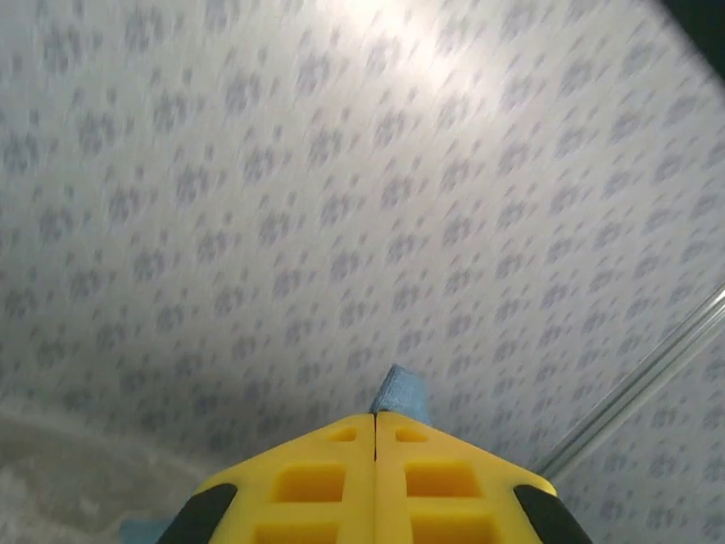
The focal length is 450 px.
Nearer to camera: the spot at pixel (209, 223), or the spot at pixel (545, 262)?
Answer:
spot at pixel (209, 223)
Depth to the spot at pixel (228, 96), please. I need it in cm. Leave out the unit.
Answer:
51.6
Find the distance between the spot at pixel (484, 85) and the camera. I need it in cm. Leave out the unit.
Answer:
57.0
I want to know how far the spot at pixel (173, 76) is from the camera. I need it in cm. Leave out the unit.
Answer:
49.6
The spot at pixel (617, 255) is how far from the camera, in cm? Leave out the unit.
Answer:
74.2
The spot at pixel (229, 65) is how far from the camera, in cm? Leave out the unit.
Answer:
50.1
